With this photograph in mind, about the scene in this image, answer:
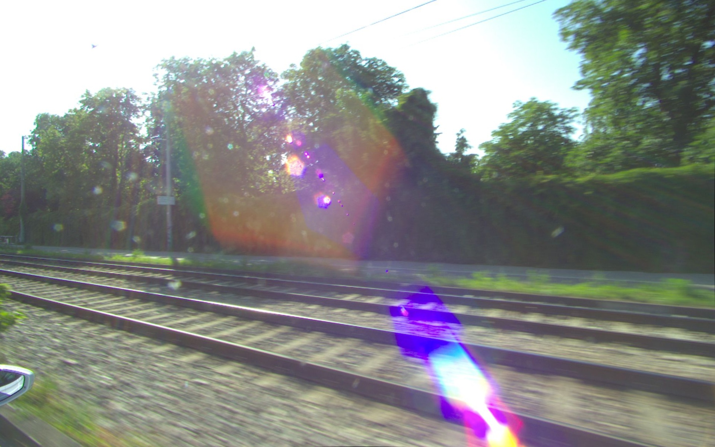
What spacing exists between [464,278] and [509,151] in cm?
1298

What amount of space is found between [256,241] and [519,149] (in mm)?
15622

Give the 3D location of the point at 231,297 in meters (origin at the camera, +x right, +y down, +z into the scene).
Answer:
(-2.98, 1.52, 8.59)

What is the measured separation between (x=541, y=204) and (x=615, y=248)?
2421 millimetres

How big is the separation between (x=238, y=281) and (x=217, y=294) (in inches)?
85.4

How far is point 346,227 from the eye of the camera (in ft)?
53.9

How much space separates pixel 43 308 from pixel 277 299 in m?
4.50

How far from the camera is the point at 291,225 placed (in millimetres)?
18096

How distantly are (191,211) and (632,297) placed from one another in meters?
21.1

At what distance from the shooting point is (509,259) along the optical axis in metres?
12.8

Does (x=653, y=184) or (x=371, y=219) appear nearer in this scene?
(x=653, y=184)

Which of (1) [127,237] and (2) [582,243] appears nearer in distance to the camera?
(2) [582,243]

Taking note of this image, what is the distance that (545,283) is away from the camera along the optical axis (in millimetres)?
8238

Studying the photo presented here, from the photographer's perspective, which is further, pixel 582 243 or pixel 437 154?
pixel 437 154

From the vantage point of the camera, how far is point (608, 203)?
36.6 feet

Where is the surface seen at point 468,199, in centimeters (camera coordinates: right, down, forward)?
(406, -109, 1339)

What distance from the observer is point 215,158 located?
22.9m

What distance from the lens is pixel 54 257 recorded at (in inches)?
809

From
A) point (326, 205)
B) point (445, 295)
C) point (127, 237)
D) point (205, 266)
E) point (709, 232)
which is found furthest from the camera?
point (127, 237)

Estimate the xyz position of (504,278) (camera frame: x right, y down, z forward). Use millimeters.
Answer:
(4063, 1293, 10128)

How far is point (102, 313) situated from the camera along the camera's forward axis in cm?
690

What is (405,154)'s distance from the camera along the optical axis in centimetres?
1501

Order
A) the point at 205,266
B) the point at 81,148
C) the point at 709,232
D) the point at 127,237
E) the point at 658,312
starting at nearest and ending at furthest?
the point at 658,312 < the point at 709,232 < the point at 205,266 < the point at 127,237 < the point at 81,148
